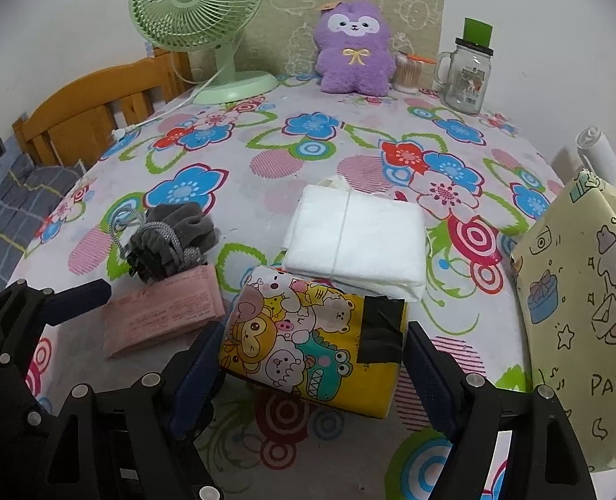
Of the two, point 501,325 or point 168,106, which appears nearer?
point 501,325

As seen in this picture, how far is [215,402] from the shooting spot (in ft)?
0.38

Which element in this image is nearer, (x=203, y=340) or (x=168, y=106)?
(x=203, y=340)

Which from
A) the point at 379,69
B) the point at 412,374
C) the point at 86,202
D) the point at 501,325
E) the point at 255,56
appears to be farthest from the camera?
the point at 255,56

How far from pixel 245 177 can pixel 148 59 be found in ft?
1.78

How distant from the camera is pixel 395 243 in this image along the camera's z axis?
0.506 feet

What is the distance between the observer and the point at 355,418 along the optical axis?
112 mm

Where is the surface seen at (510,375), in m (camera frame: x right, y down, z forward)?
(0.122, 0.075, 0.115)

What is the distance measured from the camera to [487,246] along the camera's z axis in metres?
0.18

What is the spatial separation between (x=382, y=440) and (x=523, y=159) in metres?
0.41

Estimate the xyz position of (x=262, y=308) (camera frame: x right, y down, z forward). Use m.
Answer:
(-0.020, 0.025, 0.112)

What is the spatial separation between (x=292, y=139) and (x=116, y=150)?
276 mm

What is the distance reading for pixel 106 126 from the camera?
22.63 inches

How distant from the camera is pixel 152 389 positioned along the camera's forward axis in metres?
0.07

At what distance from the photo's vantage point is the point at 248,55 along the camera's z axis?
1.553 ft

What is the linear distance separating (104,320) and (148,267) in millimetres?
55

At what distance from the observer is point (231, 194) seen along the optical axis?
0.22 m

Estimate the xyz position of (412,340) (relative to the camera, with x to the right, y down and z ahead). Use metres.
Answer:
(0.041, 0.035, 0.096)

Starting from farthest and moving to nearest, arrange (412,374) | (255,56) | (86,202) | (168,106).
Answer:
1. (255,56)
2. (168,106)
3. (86,202)
4. (412,374)

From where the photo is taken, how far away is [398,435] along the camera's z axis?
10.4 cm

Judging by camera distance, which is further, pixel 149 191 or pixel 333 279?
pixel 149 191

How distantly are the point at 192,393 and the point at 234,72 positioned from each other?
514 mm
